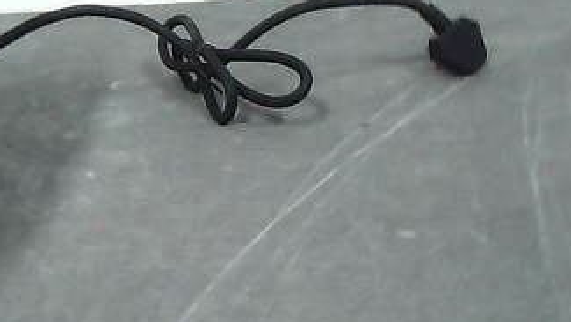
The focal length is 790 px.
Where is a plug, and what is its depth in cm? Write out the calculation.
Location: (457, 50)
Endpoints: (448, 27), (470, 72)
Size in pixels = sqrt((470 - 448)**2 + (72 - 27)**2) = 50 px
Physical size ~ 3.2 cm
Depth = focal length * physical size / size in pixels = 790 * 3.2 / 50 = 50.6 cm
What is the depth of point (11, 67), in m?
0.61
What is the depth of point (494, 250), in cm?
35.6
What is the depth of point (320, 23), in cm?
63.5
